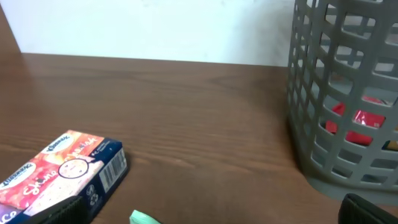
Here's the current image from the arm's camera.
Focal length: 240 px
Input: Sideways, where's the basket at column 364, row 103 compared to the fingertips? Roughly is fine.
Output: 128 mm to the right.
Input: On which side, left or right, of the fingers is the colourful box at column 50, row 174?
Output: Left.
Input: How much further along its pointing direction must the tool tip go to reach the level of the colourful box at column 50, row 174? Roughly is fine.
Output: 115 mm.
